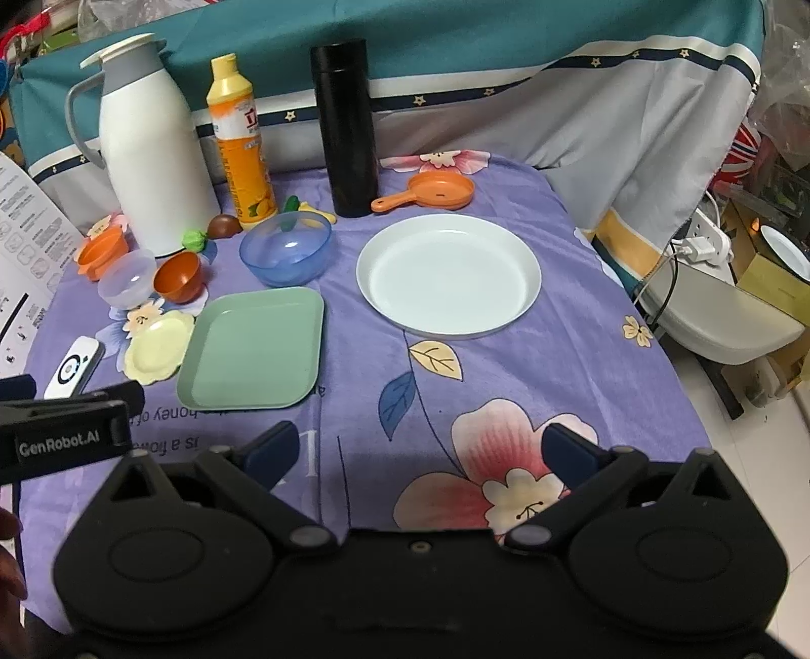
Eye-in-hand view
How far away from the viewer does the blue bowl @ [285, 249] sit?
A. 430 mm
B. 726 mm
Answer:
A. 430 mm
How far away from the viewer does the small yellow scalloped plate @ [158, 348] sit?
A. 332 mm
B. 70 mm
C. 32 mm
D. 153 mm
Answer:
A. 332 mm
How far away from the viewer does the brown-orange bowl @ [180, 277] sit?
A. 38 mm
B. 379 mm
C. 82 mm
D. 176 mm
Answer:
B. 379 mm
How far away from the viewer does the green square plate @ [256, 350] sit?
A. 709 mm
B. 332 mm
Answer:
B. 332 mm
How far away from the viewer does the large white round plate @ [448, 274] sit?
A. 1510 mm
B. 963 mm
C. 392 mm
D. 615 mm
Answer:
C. 392 mm
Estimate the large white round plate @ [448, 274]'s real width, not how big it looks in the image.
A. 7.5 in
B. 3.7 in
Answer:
A. 7.5 in
